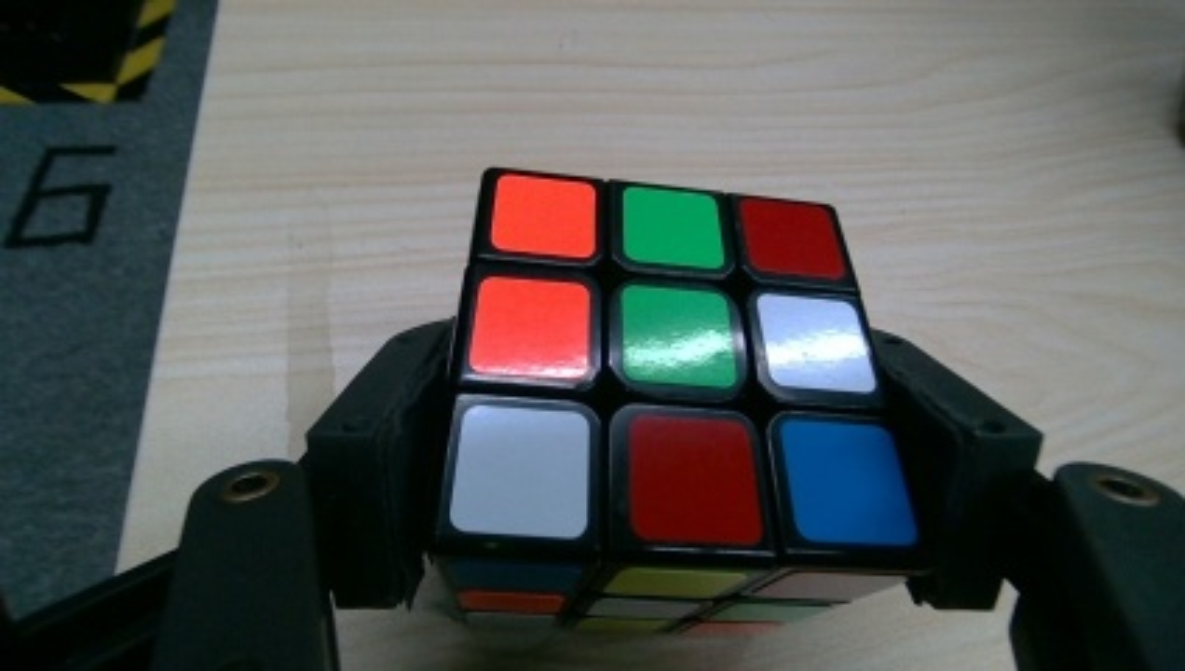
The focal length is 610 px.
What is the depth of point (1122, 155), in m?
0.216
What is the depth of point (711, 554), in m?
0.065
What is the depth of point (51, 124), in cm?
99.3
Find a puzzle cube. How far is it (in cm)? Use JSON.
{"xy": [669, 378], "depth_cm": 7.7}
